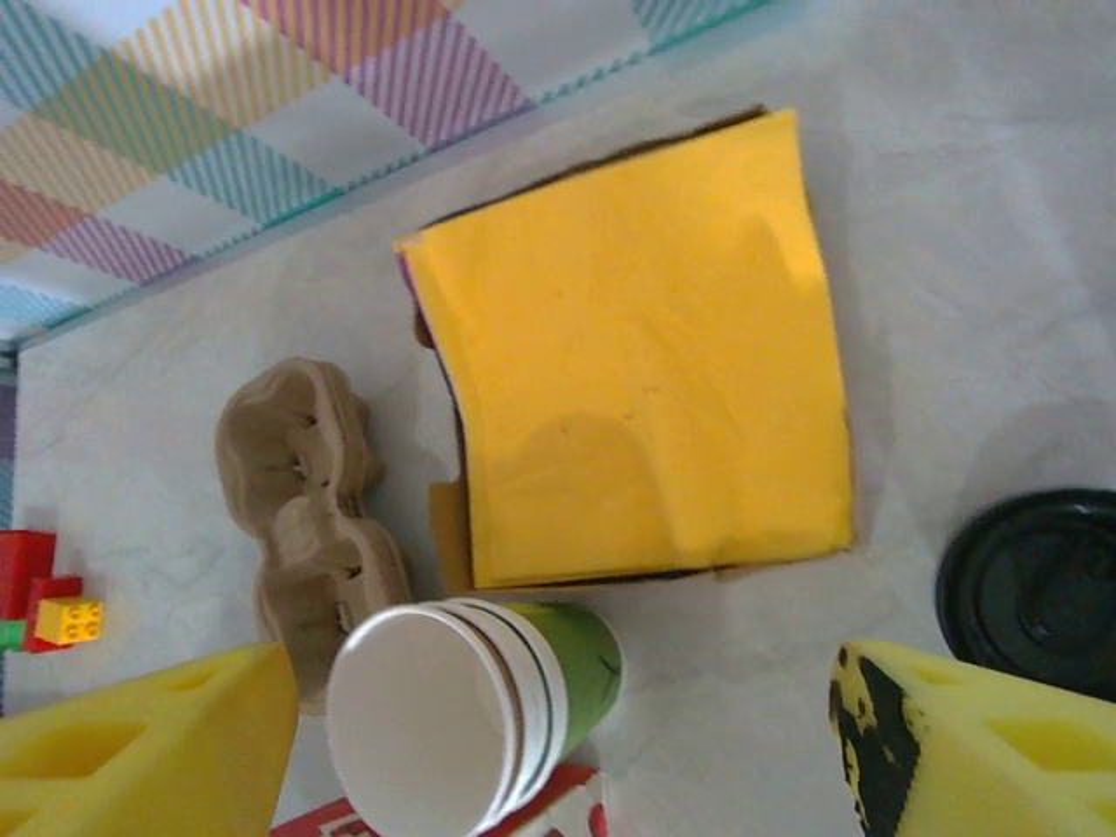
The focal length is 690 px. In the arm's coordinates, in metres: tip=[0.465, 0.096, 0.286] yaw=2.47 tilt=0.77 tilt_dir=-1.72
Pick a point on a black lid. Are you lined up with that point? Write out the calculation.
Black lid: pixel (1029, 574)
Where the gripper would land, going straight down: (806, 586)
Error right in the picture ≈ 0.087 m
Error up in the picture ≈ 0.006 m
Picture right, in the arm's axes = (cos(yaw), sin(yaw)) = (cos(2.47), sin(2.47)) = (-0.783, 0.622)
Picture up, in the arm's axes = (-sin(yaw), cos(yaw)) = (-0.622, -0.783)
Move = error right × picture right + error up × picture up = 0.087 × (-0.783, 0.622) + 0.006 × (-0.622, -0.783) = (-0.072, 0.049) m
Target = tip + move = (0.465, 0.096) + (-0.072, 0.049) = (0.393, 0.145) m
Distance to move = √((-0.072)² + 0.049²) = 0.087 m
Lined up (within 0.02 m)? 0.087 ≥ 0.02, so no
